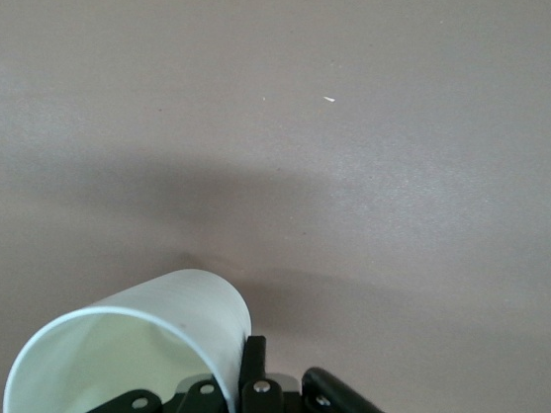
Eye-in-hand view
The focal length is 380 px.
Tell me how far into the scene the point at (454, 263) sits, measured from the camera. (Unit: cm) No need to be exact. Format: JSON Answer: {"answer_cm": 23}
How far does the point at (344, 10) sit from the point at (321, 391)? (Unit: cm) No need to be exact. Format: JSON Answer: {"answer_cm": 21}
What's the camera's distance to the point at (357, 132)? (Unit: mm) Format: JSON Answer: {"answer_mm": 231}
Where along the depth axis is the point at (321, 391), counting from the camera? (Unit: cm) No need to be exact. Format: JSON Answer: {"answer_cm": 11}
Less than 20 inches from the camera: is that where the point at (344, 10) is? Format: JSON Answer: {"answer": true}
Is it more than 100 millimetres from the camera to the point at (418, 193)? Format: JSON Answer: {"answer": true}
